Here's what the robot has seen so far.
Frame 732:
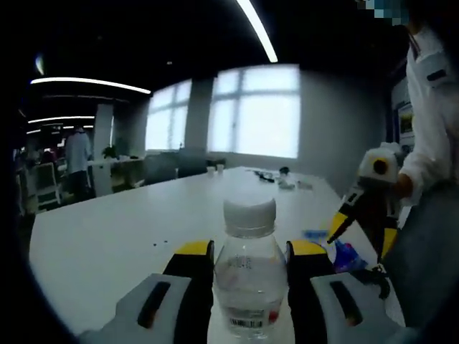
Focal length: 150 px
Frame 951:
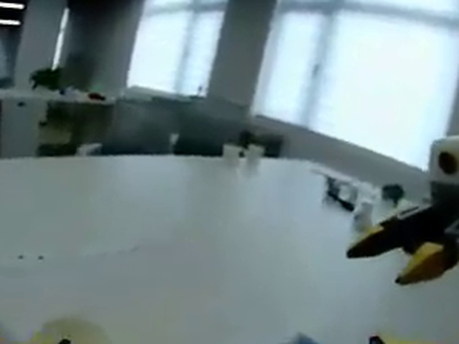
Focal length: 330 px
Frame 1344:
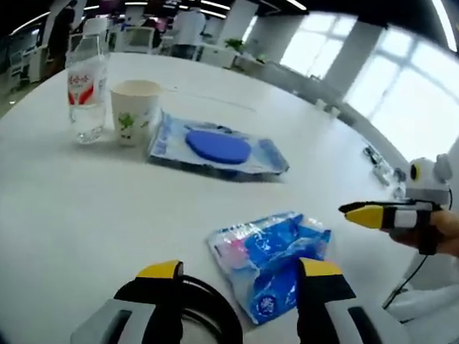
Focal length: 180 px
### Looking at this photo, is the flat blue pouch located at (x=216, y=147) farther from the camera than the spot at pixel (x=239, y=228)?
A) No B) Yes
B

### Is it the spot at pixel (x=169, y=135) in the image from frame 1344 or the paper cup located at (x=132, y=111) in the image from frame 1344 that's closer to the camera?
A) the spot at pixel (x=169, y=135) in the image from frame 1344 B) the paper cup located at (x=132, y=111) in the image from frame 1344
B

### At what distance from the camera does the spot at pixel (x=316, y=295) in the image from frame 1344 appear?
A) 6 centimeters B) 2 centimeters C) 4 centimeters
A

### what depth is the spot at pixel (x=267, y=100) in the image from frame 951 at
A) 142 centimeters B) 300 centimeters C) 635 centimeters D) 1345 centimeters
B

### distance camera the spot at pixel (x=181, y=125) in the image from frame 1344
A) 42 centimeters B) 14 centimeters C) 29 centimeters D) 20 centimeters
C

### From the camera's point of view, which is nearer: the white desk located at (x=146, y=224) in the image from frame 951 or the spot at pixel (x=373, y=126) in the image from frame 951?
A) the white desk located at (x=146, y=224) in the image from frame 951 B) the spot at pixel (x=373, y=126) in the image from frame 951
A

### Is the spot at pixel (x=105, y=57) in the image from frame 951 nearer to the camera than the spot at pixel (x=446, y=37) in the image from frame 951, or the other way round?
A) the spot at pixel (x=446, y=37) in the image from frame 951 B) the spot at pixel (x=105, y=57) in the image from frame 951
A

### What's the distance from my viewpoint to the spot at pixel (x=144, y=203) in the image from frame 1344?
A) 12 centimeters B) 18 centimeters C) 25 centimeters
B

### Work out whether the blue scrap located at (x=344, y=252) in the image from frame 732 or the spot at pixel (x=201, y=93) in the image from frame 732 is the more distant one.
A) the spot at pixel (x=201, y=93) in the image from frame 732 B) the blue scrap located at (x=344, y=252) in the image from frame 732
A

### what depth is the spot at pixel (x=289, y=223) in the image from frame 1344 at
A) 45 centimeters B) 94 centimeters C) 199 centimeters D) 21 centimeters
D

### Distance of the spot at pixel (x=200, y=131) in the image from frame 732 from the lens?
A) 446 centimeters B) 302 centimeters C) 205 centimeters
B

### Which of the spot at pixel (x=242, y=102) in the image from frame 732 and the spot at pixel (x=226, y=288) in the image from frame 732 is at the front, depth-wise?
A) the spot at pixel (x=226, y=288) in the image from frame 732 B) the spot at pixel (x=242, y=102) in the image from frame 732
A

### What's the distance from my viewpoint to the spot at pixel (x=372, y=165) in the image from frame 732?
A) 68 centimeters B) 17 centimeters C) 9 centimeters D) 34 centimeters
B

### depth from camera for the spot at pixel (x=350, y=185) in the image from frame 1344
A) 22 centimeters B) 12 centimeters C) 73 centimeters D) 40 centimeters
D

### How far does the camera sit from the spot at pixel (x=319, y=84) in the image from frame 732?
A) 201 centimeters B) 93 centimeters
A

